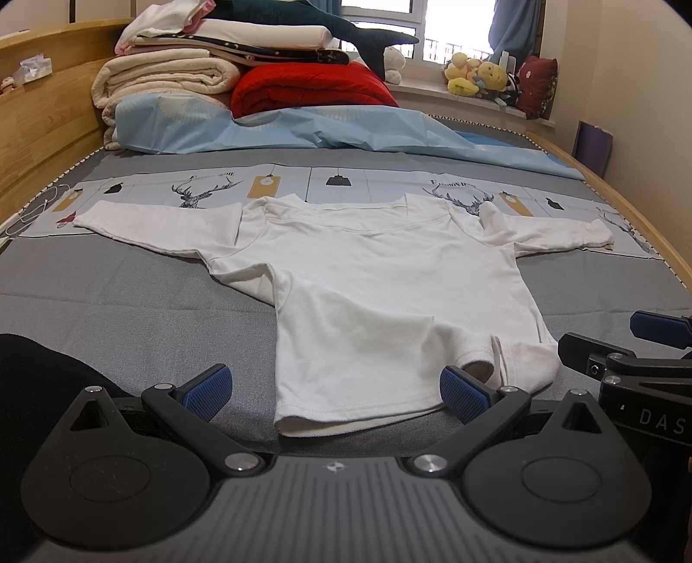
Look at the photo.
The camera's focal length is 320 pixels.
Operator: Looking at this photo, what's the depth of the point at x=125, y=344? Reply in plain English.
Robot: It's roughly 13.6 inches from the lens.
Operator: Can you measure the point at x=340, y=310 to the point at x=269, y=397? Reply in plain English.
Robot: The distance is about 5.3 inches.
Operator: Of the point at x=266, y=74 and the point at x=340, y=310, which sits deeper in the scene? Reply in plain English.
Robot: The point at x=266, y=74, it's more distant.
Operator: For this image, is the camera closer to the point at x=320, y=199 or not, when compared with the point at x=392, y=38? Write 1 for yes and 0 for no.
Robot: 1
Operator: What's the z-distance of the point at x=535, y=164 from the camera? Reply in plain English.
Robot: Estimated at 37.5 inches.
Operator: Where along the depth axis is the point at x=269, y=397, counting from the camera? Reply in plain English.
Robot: That's 12.3 inches.
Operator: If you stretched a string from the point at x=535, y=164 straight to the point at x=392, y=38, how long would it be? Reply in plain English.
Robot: My estimate is 27.6 inches.
